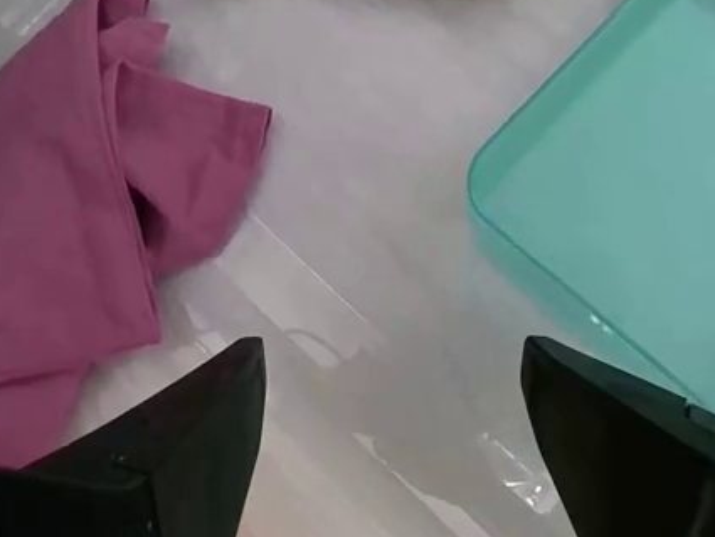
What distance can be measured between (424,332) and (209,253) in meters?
0.107

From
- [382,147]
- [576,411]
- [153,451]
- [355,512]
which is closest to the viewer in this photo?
[153,451]

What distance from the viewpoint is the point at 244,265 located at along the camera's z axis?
0.262 m

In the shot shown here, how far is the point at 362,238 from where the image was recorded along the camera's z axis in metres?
0.260

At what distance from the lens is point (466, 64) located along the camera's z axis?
0.883 ft

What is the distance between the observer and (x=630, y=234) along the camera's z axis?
0.249 m

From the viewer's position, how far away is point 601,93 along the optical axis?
26.1 centimetres

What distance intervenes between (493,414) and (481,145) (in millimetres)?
124

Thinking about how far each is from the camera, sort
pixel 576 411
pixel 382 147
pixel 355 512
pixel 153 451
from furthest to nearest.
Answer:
pixel 382 147, pixel 355 512, pixel 576 411, pixel 153 451

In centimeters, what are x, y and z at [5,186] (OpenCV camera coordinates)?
(-16.3, -3.8, 24.8)

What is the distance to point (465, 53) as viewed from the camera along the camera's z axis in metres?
0.270

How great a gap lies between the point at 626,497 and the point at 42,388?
25.1 centimetres

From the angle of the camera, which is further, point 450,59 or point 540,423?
point 450,59

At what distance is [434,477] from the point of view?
0.240 metres

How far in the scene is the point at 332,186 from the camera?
0.869 feet

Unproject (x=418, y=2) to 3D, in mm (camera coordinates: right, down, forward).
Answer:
(30, -134, 276)

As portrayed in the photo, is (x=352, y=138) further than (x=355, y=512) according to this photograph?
Yes

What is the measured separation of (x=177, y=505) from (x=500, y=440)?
20.1cm

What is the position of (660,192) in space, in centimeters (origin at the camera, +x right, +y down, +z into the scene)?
(13.8, -3.4, 25.1)

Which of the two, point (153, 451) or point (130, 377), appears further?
point (130, 377)

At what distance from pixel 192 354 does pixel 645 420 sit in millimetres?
220

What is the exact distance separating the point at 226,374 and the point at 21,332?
203mm

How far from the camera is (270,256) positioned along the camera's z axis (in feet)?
0.860
